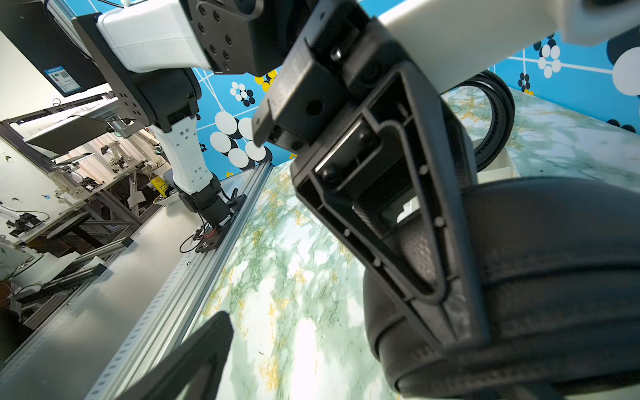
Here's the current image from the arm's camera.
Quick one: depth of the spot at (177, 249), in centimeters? 59.6 cm.
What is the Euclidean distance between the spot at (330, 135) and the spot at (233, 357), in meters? 0.320 m.
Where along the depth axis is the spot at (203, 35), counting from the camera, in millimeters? 181 mm.
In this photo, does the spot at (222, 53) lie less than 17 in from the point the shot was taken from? Yes.
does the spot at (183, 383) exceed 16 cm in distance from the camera No.
